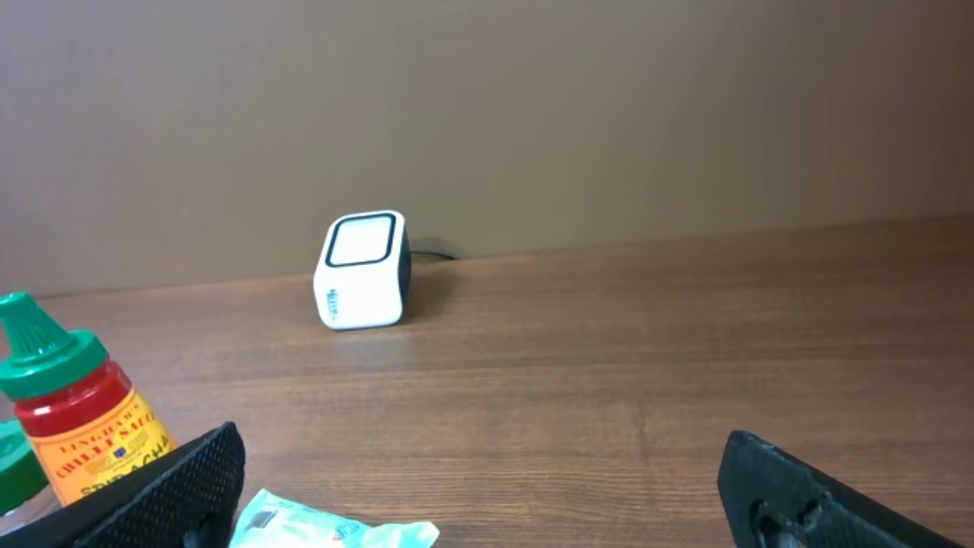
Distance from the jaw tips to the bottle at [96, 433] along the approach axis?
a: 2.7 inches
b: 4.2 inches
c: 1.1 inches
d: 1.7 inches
b

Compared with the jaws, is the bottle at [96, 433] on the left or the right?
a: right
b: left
b

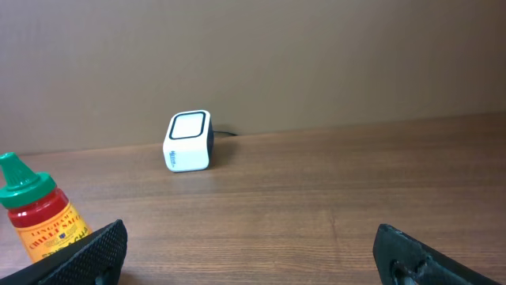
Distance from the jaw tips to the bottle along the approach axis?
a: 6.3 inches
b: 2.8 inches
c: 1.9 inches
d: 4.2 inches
d

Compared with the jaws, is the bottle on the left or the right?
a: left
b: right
a

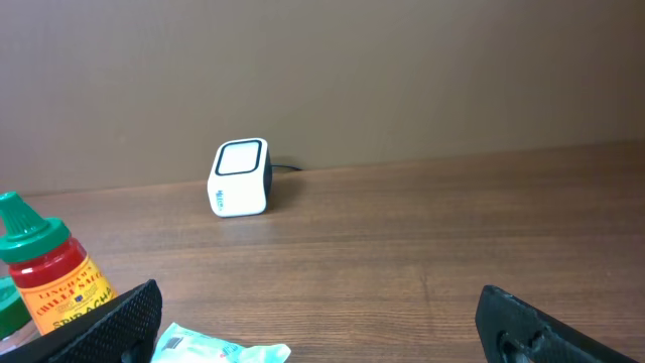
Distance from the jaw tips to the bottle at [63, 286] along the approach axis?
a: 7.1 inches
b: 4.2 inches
b

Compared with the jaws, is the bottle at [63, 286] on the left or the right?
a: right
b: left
b

